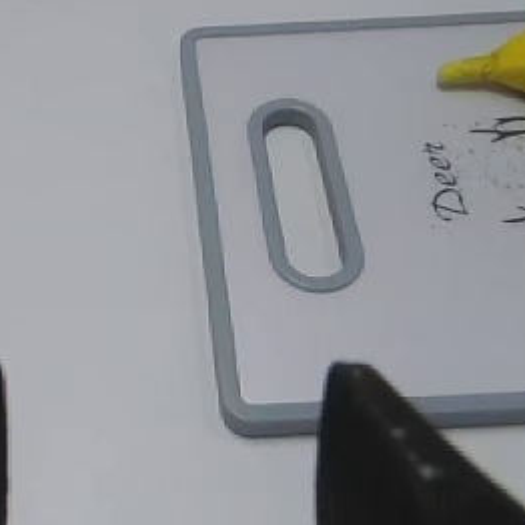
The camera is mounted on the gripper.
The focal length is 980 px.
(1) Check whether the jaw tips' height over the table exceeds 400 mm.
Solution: no
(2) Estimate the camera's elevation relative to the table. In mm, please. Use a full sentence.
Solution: The camera is 349 mm above the table.
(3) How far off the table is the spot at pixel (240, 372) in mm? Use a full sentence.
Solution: The spot at pixel (240, 372) is 0 mm above the table.
